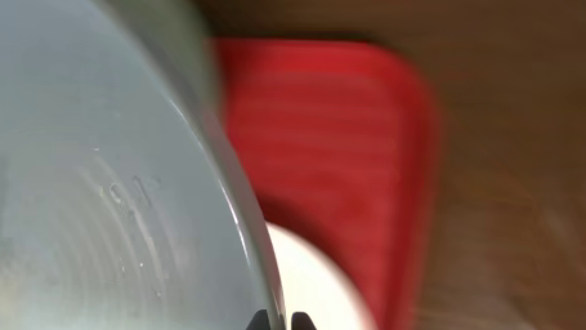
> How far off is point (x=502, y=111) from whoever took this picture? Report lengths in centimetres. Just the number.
22.8
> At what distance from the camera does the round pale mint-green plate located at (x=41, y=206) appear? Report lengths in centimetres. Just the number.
12.4
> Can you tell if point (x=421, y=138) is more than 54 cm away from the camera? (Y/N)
N
